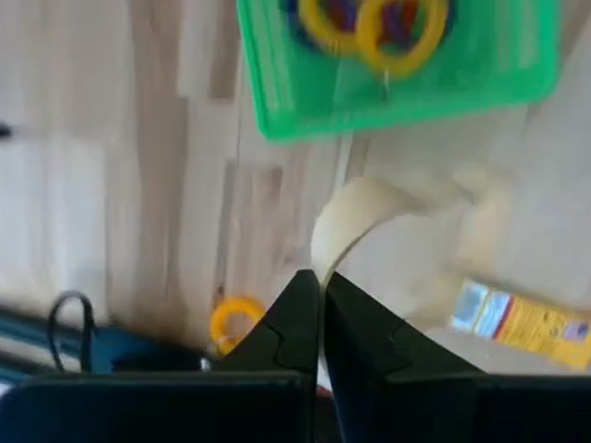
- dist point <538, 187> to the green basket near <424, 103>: 10 cm
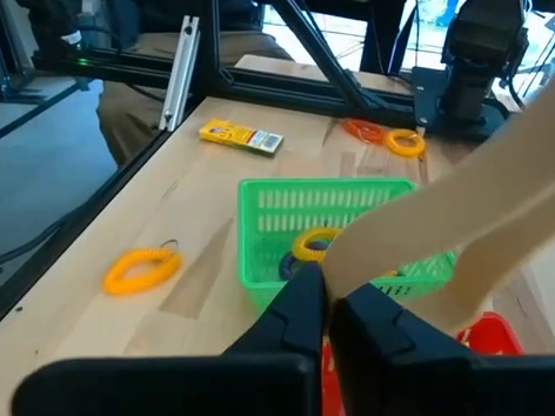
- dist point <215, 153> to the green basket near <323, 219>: 17 cm
